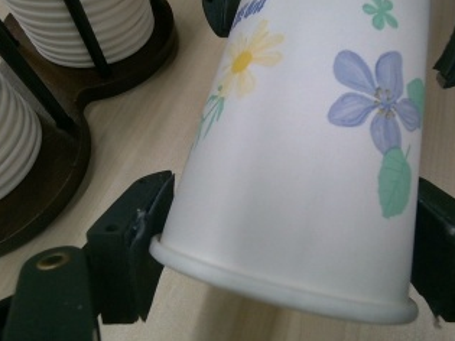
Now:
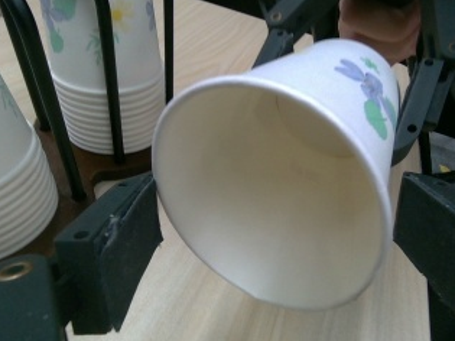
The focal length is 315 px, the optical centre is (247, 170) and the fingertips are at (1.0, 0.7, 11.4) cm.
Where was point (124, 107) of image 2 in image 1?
[89, 6]
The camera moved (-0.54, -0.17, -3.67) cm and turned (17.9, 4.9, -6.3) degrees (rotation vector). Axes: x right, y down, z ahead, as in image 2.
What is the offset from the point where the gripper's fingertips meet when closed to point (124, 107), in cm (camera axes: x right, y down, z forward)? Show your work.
In image 1: (89, 6)
Lens distortion: small
With the camera's turn undone = (89, 6) rotated by (-17.9, -4.9, 6.3) degrees = (87, 96)
Shift in x = 87 − 124 = -37 px
Pixels from centre = 87 − 247 = -160 px
Depth = (focal length × move right − pixels from centre × move ahead) / shift = (315 × (-0.54) − (-160) × (-3.67)) / (-37) = (-170.1 − 587.2) / (-37) = -757.3 / (-37) = 20.5 cm
Right of the camera = (x − centre x) × depth / focal length = (124 − 247) × 20.5 / 315 = -8.0 cm
Down from the camera = (y − centre y) × depth / focal length = (107 − 170) × 20.5 / 315 = -4.1 cm
Offset = (right, down, depth) − fingertips = (-8.0, -4.1, 20.5) − (1.0, 0.7, 11.4) = (-9.0, -4.8, 9.1) cm
Is that point where the fingertips would close? no
